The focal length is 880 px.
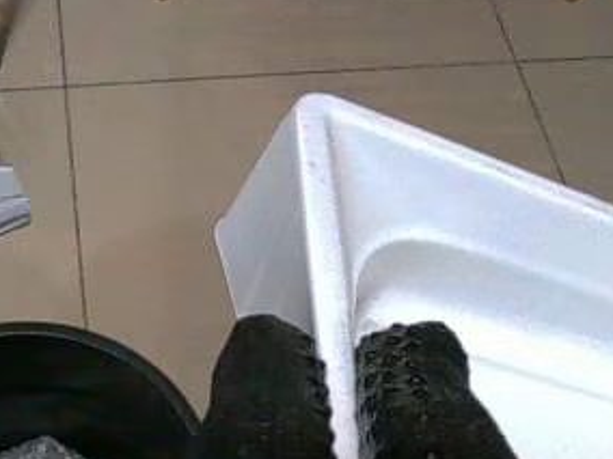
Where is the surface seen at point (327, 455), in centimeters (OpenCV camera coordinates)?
(0.2, 1.8, 6.9)

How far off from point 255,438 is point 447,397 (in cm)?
1.8

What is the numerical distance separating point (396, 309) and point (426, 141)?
0.031 m

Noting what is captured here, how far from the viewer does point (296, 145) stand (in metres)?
0.112

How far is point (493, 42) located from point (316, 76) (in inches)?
8.92

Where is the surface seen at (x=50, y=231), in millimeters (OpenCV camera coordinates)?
(-255, 2, 855)

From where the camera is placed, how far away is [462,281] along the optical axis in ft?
0.480

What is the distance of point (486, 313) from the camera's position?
15.3 cm

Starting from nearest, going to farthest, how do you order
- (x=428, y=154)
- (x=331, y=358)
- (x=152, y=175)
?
(x=331, y=358) → (x=428, y=154) → (x=152, y=175)

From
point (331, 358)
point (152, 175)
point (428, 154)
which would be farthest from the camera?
point (152, 175)

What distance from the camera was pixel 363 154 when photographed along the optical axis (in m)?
0.124

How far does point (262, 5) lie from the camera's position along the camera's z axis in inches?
40.86

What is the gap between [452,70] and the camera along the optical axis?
1.023 m

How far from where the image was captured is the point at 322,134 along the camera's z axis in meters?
0.115

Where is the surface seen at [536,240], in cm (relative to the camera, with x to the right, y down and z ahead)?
(3.7, 0.2, 14.3)

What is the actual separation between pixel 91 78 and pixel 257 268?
0.879 meters

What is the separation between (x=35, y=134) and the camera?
2.973 feet

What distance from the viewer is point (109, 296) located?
2.719 feet

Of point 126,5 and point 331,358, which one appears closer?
point 331,358

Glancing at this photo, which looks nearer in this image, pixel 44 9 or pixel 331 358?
pixel 331 358

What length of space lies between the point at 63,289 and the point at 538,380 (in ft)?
2.367

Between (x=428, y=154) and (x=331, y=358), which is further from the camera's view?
(x=428, y=154)
